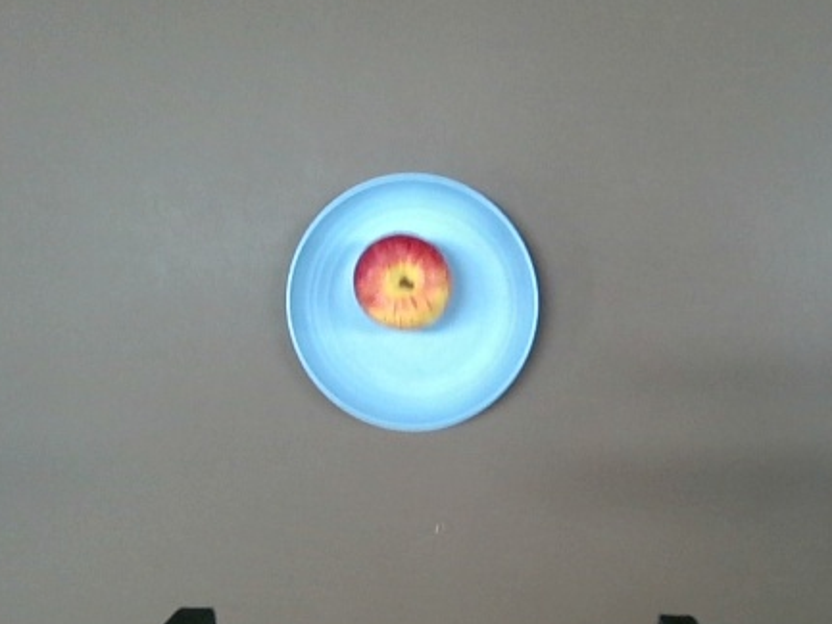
Operator: Compared with the apple at (404,283), is the blue plate at (398,379) the object that calls for a wider grip from the robot hand?
Robot: yes
Operator: If a robot planned a grasp for the apple at (404,283) assuming it was the size of the blue plate at (398,379), would it overestimate or underestimate the object's width?
Robot: overestimate
